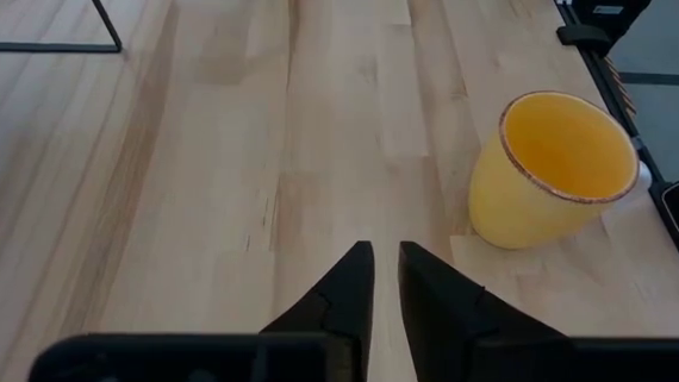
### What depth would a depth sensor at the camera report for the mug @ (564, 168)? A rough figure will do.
Approximately 280mm.

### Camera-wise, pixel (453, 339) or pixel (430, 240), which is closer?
Pixel (453, 339).

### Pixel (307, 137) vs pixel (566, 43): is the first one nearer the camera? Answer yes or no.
Yes.

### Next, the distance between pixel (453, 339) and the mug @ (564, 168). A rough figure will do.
Approximately 264mm.

